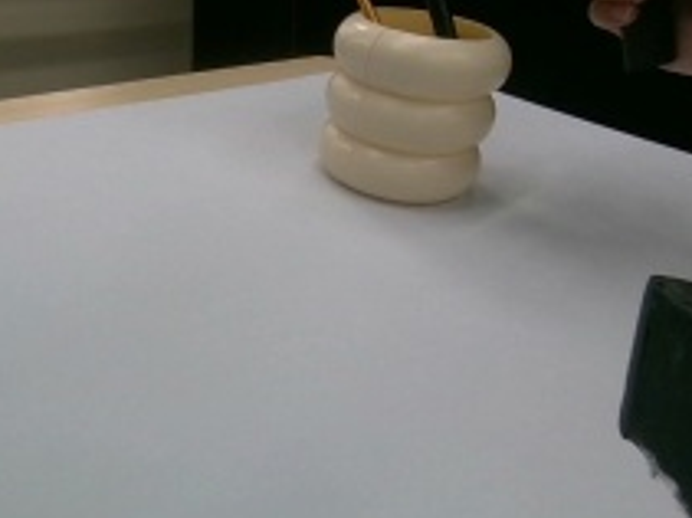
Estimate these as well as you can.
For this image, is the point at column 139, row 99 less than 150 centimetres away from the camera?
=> Yes
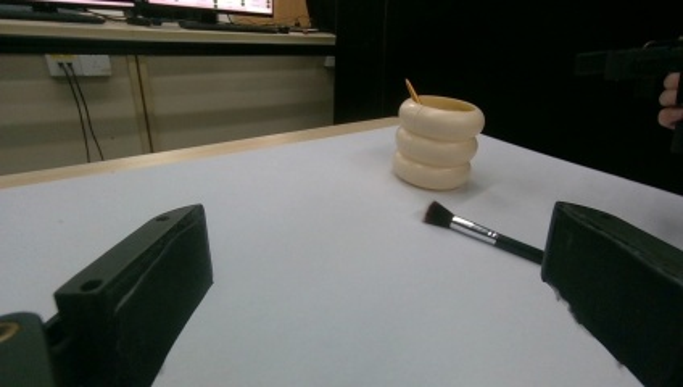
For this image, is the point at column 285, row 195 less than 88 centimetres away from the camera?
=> Yes
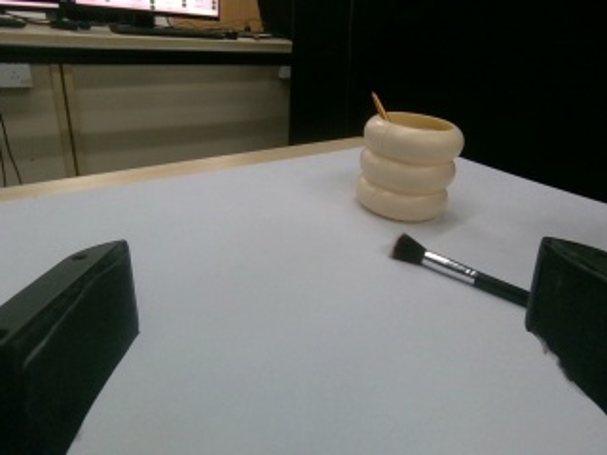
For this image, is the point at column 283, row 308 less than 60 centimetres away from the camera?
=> Yes
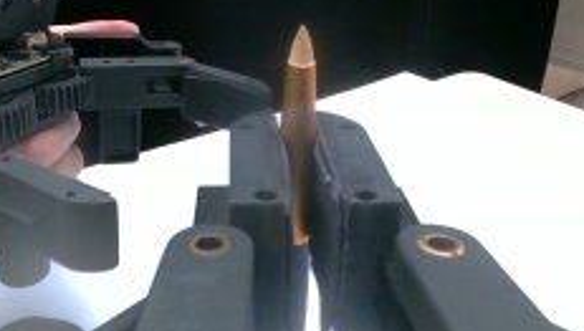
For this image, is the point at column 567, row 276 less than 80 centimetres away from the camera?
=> Yes
